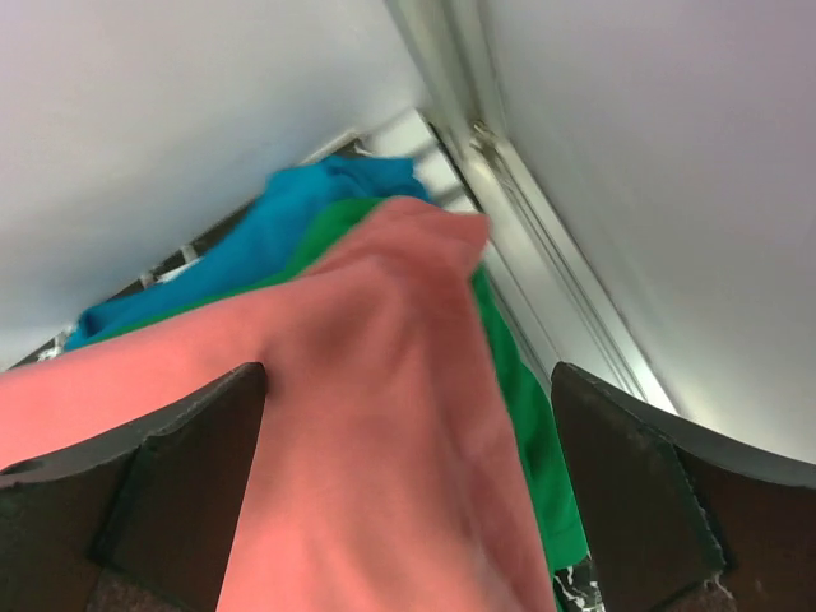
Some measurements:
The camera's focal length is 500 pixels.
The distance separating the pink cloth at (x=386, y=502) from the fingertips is 1.5 in.
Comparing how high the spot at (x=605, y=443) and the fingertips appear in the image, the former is lower.
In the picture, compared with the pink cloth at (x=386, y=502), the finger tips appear higher.
